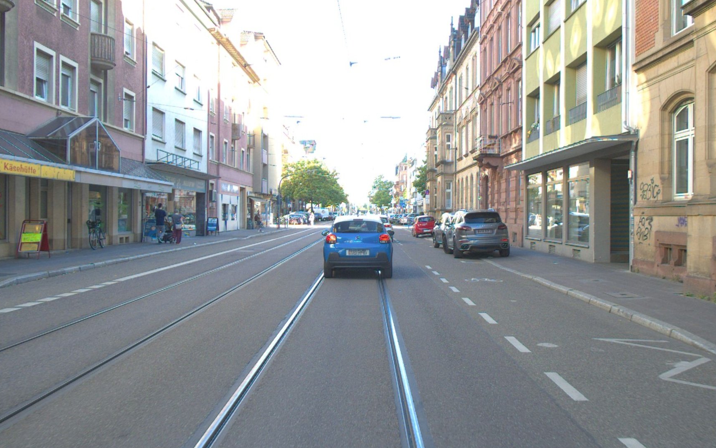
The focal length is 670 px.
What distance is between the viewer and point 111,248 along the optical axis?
27709 millimetres

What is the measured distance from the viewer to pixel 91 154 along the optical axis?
85.7 ft

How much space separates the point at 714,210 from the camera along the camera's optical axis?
37.3 ft

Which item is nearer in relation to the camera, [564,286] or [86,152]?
[564,286]

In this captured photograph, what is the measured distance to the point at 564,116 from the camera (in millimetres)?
23311

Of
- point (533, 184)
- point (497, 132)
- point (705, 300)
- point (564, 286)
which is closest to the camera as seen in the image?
point (705, 300)

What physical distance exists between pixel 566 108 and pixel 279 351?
723 inches

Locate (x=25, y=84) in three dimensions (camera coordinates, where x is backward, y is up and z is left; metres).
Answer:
(-21.68, 4.24, 10.59)

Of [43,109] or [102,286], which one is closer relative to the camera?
[102,286]

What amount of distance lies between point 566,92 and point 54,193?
18.6 meters

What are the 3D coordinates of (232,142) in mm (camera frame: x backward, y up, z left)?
(-53637, 6208, 10014)

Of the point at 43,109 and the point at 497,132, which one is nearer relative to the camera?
the point at 43,109

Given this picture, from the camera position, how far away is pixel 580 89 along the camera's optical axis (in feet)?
75.1

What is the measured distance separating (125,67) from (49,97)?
24.0 feet

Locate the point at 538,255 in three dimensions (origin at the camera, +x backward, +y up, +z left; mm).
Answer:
(-23287, -1068, -6319)

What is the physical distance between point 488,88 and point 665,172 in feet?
77.4

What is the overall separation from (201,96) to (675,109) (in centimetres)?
3427

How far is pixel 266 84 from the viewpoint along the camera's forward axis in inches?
2707

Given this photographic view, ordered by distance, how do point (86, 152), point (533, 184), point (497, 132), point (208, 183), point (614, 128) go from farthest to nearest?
point (208, 183) → point (497, 132) → point (533, 184) → point (86, 152) → point (614, 128)

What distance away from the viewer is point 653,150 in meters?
16.4

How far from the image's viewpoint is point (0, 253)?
20.6 m

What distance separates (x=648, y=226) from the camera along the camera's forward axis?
1654 centimetres

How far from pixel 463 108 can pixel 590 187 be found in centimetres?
2916
